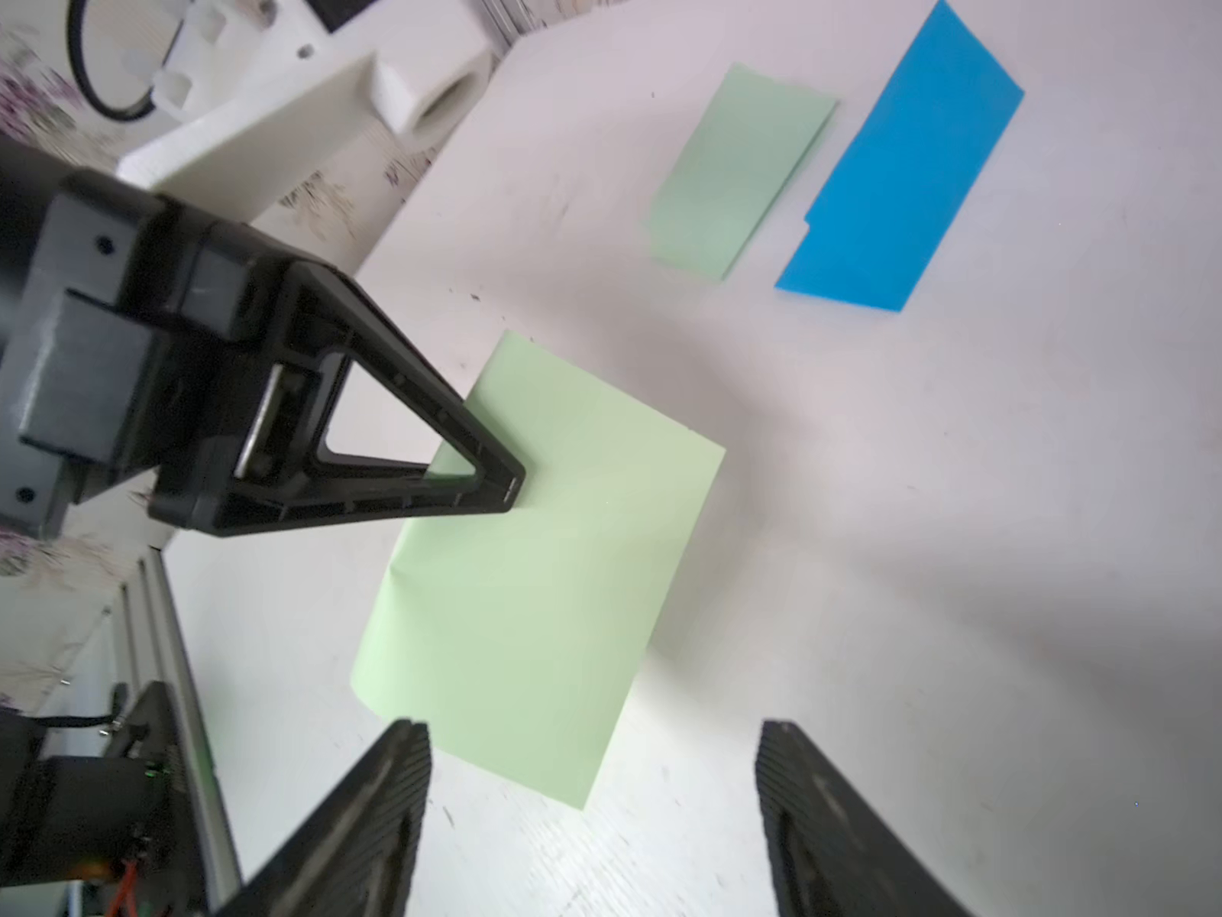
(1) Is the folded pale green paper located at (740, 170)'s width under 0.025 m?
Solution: No.
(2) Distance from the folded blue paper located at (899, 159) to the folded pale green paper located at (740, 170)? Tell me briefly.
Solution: Estimated: 0.094 m.
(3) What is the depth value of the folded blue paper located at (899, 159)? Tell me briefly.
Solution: The camera is 0.222 m from the folded blue paper located at (899, 159).
